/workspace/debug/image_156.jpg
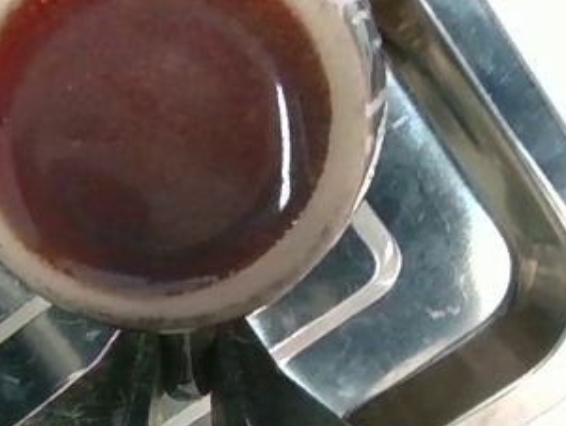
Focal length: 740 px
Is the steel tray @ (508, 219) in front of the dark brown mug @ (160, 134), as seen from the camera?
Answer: no
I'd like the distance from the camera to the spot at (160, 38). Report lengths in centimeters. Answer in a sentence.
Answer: The spot at (160, 38) appears at a camera distance of 7.0 cm.
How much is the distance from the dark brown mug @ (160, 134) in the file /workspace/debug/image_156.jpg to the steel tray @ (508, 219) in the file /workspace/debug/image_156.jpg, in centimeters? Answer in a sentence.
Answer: The segment joining the dark brown mug @ (160, 134) in the file /workspace/debug/image_156.jpg and the steel tray @ (508, 219) in the file /workspace/debug/image_156.jpg has a length of 10.9 cm.
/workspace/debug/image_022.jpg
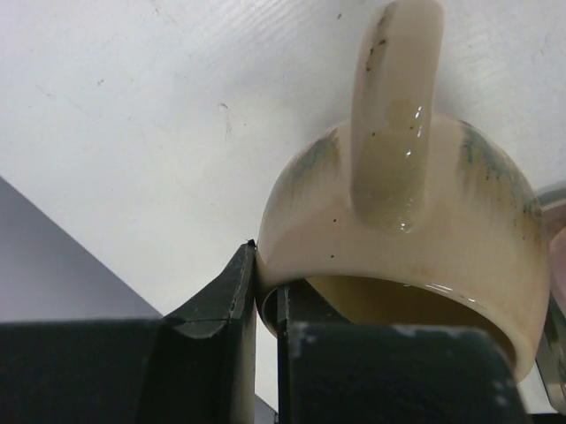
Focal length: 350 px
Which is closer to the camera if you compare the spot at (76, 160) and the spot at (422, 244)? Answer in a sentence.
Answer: Between the spot at (76, 160) and the spot at (422, 244), the one closer to the camera is the spot at (422, 244).
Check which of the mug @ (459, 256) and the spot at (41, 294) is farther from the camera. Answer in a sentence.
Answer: Measured from the camera, the farther of the mug @ (459, 256) and the spot at (41, 294) is the spot at (41, 294).
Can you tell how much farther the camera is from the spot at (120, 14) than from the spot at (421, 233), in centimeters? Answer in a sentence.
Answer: The depth gap between the spot at (421, 233) and the farther spot at (120, 14) is 8.8 cm.
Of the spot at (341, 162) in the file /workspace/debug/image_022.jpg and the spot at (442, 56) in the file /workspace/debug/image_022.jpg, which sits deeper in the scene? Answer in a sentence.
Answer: Ranking the spot at (341, 162) in the file /workspace/debug/image_022.jpg and the spot at (442, 56) in the file /workspace/debug/image_022.jpg by depth, the farther comes out as the spot at (442, 56) in the file /workspace/debug/image_022.jpg.
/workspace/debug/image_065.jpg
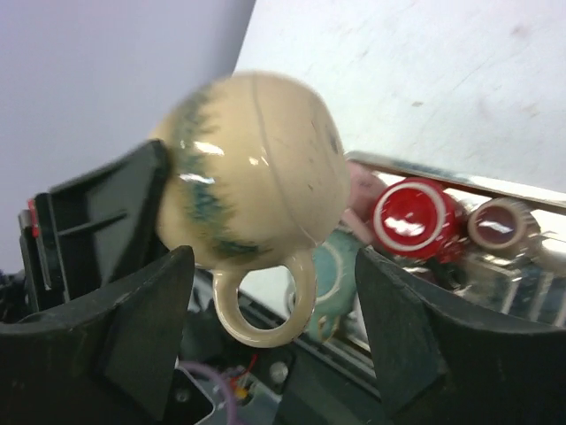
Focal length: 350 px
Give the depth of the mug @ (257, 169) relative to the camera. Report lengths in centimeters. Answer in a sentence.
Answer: From where the picture was taken, the mug @ (257, 169) is about 14.2 cm away.
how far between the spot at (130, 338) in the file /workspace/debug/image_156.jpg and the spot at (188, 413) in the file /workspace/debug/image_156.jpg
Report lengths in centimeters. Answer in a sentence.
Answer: The straight-line distance between the spot at (130, 338) in the file /workspace/debug/image_156.jpg and the spot at (188, 413) in the file /workspace/debug/image_156.jpg is 6.1 cm.
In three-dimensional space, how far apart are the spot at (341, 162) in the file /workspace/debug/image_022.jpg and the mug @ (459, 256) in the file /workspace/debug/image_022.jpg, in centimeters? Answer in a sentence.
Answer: In the real scene, the spot at (341, 162) in the file /workspace/debug/image_022.jpg and the mug @ (459, 256) in the file /workspace/debug/image_022.jpg are separated by 4.0 cm, point to point.
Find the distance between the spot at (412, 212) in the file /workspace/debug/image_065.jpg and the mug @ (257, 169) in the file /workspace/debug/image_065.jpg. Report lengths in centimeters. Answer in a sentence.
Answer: Going straight from the spot at (412, 212) in the file /workspace/debug/image_065.jpg to the mug @ (257, 169) in the file /workspace/debug/image_065.jpg covers 25.0 cm.
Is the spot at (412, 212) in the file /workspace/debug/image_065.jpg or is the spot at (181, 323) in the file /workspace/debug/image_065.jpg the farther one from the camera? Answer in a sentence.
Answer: Ranking the spot at (412, 212) in the file /workspace/debug/image_065.jpg and the spot at (181, 323) in the file /workspace/debug/image_065.jpg by depth, the farther comes out as the spot at (412, 212) in the file /workspace/debug/image_065.jpg.
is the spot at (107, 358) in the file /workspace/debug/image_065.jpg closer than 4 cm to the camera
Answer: no
